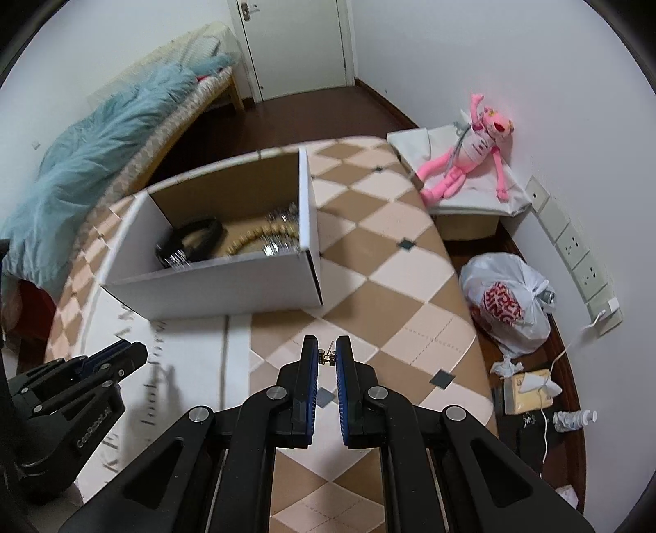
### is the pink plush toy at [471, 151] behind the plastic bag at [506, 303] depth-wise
Yes.

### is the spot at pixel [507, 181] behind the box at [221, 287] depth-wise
Yes.

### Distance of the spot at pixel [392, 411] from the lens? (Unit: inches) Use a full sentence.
The estimated depth of the spot at pixel [392, 411] from the camera is 2.5 inches.

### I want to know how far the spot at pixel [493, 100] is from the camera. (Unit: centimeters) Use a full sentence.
Measured from the camera, the spot at pixel [493, 100] is 49.4 centimeters away.

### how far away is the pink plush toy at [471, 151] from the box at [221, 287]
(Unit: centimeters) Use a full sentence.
The Euclidean distance from the box at [221, 287] to the pink plush toy at [471, 151] measures 74.9 centimeters.

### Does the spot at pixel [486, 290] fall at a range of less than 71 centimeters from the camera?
Yes.

